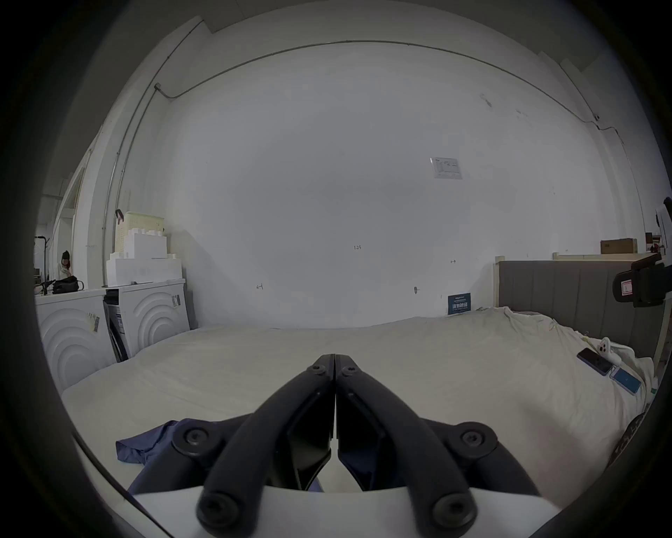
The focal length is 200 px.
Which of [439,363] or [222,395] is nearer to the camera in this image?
[222,395]

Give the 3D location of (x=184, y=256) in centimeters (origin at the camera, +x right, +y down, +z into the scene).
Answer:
(-121.9, -10.8, 128.7)

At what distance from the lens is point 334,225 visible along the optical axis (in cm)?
118.1

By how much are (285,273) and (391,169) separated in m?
0.949

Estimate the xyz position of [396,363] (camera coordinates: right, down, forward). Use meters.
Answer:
(0.208, 0.327, 0.627)

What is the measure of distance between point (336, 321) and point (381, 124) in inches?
53.97

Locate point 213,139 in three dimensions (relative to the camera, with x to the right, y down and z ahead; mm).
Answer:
(-1057, -1119, 1241)

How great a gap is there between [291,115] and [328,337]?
155.6 centimetres

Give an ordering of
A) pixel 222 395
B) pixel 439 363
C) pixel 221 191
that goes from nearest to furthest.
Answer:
pixel 222 395
pixel 439 363
pixel 221 191

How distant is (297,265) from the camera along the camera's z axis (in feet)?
3.955

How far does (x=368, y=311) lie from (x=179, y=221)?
64.84 inches

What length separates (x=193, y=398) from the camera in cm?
40.1

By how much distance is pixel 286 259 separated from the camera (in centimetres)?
121.1

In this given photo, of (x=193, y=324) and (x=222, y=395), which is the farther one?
(x=193, y=324)

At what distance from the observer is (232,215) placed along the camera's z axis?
1236mm

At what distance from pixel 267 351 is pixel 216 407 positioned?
0.397 metres

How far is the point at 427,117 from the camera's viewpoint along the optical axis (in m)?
1.094

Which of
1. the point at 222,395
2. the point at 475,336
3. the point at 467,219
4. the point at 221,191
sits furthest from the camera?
the point at 221,191

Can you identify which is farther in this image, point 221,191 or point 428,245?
point 221,191

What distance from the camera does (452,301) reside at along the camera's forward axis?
113.2 cm

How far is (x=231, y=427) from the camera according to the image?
5.0 cm

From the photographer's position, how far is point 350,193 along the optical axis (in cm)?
116.7

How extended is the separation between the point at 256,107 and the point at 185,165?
804mm
